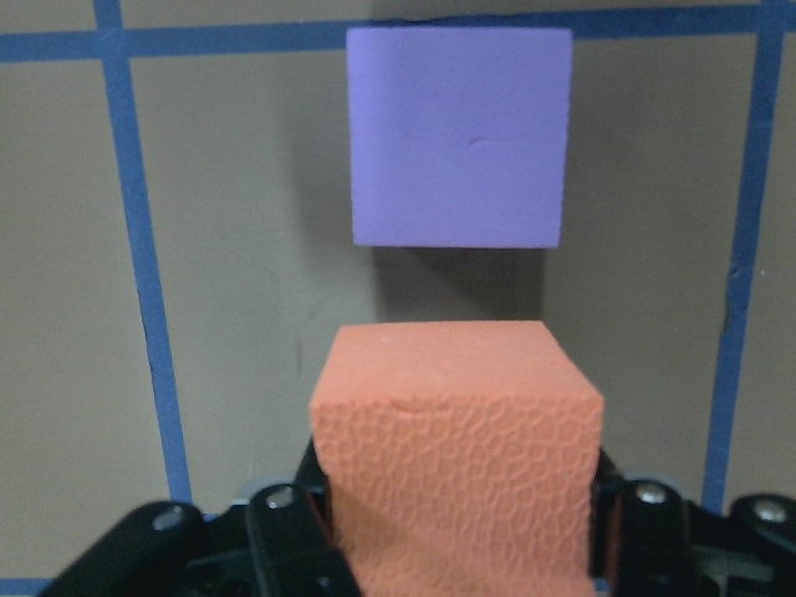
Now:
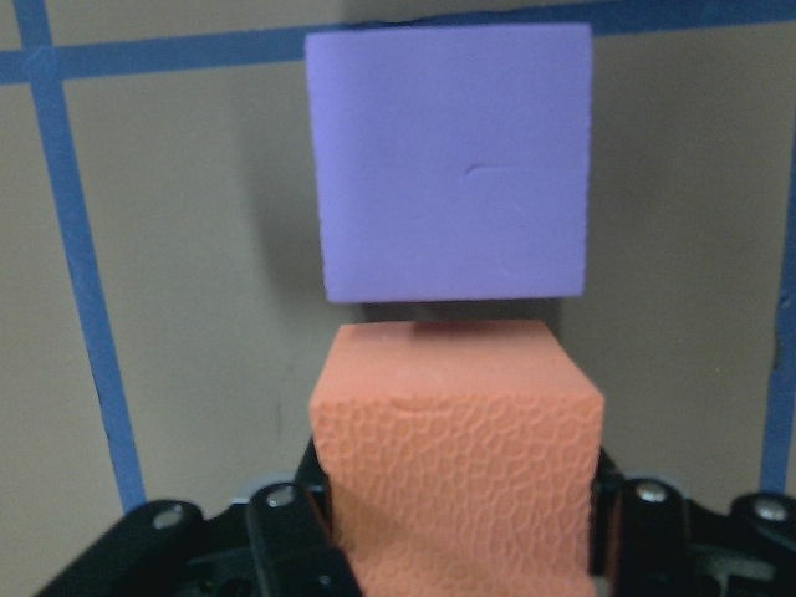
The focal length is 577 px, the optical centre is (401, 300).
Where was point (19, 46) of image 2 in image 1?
[93, 27]
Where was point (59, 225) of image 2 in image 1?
[119, 183]
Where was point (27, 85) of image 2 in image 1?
[99, 61]
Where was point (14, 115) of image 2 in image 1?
[86, 86]
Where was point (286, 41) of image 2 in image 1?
[322, 33]
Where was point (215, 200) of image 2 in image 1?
[255, 166]
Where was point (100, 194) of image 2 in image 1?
[156, 157]
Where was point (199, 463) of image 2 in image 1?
[230, 393]
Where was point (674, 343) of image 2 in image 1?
[640, 303]
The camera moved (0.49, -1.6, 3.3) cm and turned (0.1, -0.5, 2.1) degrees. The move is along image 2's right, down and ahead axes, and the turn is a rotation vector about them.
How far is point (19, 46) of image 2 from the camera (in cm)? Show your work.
Same point in image 1: (93, 27)
Lens distortion: small
Corrected for the turn = (93, 27) rotated by (-0.1, 0.5, -2.1) degrees = (90, 41)
Parallax in x = 90 − 19 = 71 px
Pixels from centre = 90 − 401 = -311 px
Depth = (focal length × move right − pixels from centre × move ahead) ÷ parallax = (577 × 0.49 − (-311) × 3.3) ÷ 71 = (282.73 − (-1026.3)) ÷ 71 = 1309.03 ÷ 71 = 18.4 cm
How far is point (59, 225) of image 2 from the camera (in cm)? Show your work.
Same point in image 1: (119, 183)
Lens distortion: small
Corrected for the turn = (119, 183) rotated by (-0.1, 0.5, -2.1) degrees = (121, 195)
Parallax in x = 121 − 59 = 62 px
Pixels from centre = 121 − 401 = -280 px
Depth = (focal length × move right − pixels from centre × move ahead) ÷ parallax = (577 × 0.49 − (-280) × 3.3) ÷ 62 = (282.73 − (-924)) ÷ 62 = 1206.73 ÷ 62 = 19.5 cm
